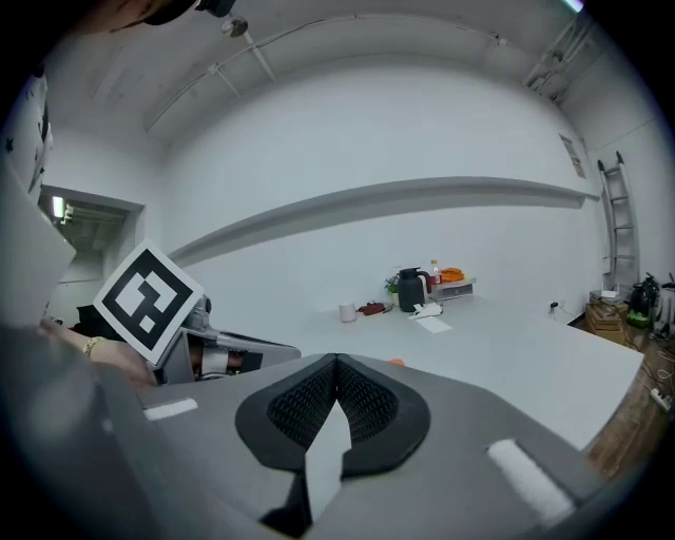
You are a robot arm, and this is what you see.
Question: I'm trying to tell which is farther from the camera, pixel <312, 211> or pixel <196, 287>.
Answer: pixel <312, 211>

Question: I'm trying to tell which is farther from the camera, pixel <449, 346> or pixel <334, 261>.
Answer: pixel <334, 261>

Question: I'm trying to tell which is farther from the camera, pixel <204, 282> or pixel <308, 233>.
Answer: pixel <204, 282>

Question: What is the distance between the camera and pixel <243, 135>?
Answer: 967 millimetres

